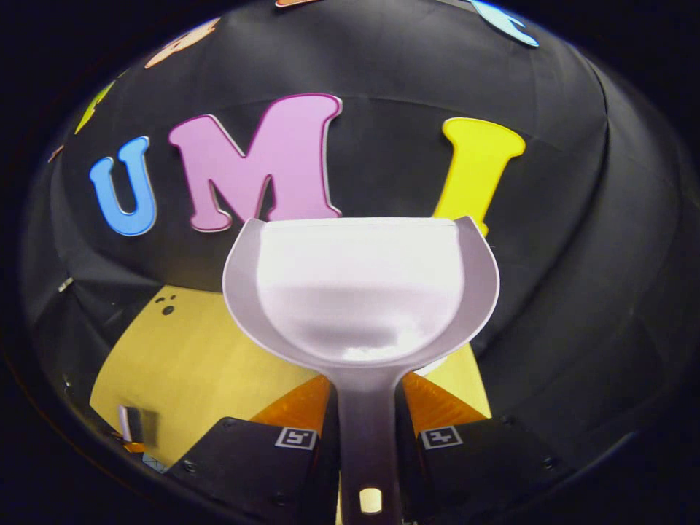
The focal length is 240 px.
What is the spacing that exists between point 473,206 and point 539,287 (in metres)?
0.363

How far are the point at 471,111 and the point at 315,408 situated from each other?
1.514 ft

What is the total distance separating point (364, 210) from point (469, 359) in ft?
1.526

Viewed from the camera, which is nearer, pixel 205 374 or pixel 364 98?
pixel 364 98

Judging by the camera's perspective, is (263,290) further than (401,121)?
No

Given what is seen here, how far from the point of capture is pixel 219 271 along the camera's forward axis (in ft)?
1.941

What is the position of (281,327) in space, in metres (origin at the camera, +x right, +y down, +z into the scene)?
(-0.054, 0.057, 0.171)

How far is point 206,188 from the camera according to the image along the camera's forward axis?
422mm

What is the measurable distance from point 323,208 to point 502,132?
377 mm

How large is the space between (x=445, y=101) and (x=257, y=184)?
38.2 centimetres

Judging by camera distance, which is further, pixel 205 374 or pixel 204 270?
pixel 204 270

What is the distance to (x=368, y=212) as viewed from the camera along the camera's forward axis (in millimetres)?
426

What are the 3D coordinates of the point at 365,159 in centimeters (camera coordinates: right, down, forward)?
(2.4, -20.0, 36.2)

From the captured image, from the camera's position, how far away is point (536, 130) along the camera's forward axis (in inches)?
10.15

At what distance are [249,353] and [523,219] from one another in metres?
0.712

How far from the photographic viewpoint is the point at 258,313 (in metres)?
0.168

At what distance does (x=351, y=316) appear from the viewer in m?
0.173

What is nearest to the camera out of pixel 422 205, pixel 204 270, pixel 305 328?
pixel 305 328

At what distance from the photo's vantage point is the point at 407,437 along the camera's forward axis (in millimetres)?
63

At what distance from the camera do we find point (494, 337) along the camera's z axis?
0.616 metres

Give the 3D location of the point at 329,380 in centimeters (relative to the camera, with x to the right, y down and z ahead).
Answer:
(-1.3, 7.5, 11.6)

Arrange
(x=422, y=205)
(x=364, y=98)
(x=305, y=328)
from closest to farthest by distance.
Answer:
(x=305, y=328), (x=364, y=98), (x=422, y=205)

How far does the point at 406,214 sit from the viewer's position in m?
0.420
